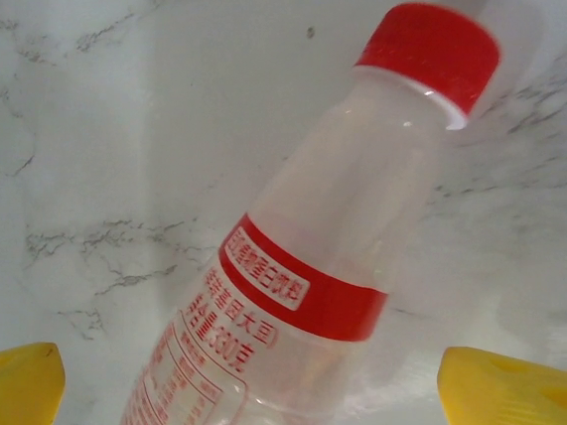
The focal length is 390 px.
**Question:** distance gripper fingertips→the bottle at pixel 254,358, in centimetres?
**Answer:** 0.7 centimetres

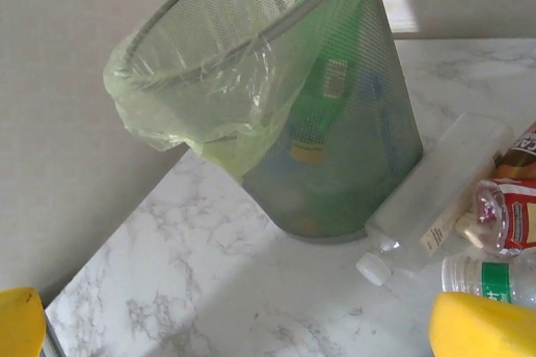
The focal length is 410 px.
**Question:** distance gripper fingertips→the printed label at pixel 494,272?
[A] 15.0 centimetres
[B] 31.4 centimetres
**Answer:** [B] 31.4 centimetres

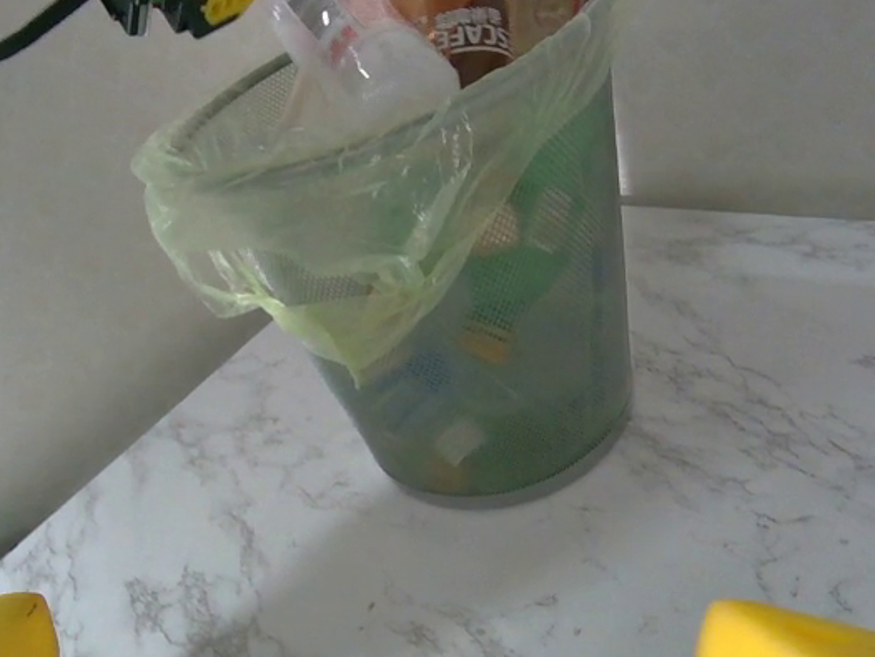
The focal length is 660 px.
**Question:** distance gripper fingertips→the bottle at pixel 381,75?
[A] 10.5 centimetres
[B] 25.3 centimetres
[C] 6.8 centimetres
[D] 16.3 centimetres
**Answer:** [B] 25.3 centimetres

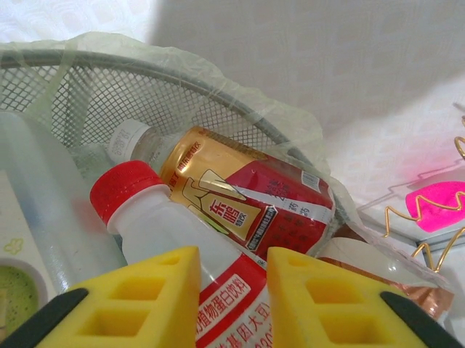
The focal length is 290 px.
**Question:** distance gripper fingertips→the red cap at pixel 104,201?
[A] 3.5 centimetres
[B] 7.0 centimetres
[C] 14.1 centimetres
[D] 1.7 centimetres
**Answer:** [B] 7.0 centimetres

